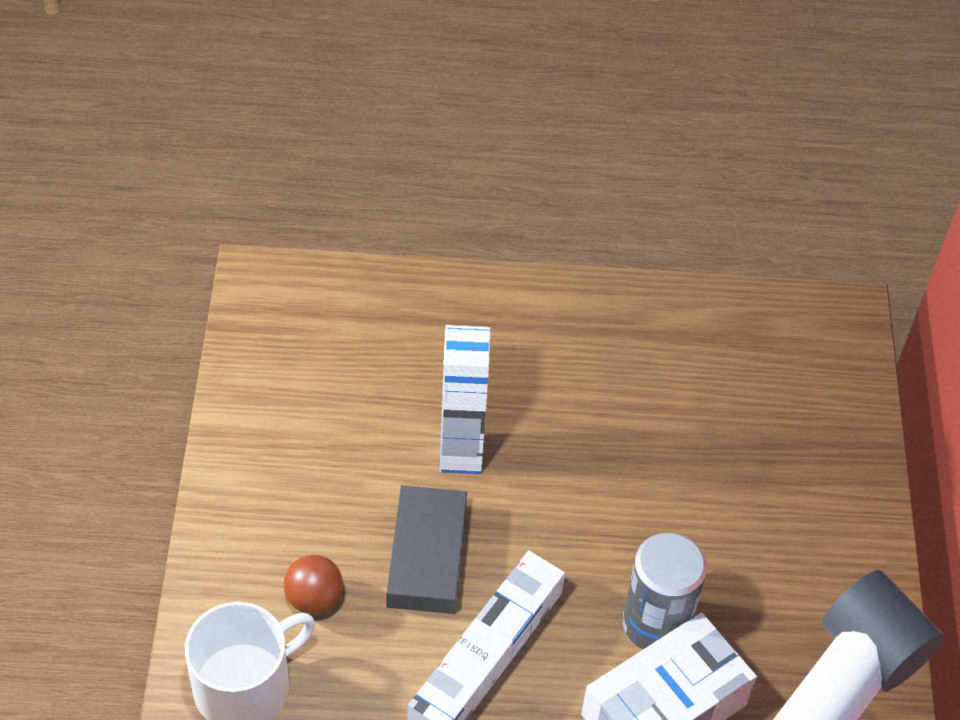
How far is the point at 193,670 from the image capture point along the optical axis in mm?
1615

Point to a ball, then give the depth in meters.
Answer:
(313, 584), 1.704 meters

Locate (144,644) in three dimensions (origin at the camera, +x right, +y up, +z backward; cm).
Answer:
(-48.7, -41.3, -263.2)

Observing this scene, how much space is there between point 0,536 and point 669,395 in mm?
1250

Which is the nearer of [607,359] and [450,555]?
[450,555]

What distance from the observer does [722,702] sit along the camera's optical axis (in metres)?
1.650

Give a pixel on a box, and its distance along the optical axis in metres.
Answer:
(674, 679), 1.652 metres

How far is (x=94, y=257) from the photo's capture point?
305.1 cm

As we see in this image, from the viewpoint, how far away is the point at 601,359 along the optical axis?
6.359 ft

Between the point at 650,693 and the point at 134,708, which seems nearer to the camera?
the point at 650,693

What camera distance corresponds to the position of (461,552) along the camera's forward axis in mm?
1780

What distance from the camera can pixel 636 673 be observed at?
1.654 meters

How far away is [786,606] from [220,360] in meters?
0.639

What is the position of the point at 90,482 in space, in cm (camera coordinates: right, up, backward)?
(-59.9, -18.9, -279.0)

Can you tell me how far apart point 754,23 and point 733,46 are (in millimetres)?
78

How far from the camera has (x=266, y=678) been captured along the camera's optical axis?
161.4 cm

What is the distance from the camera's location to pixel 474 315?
196.6 centimetres

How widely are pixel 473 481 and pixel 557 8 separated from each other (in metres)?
1.800

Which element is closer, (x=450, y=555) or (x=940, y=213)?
(x=450, y=555)
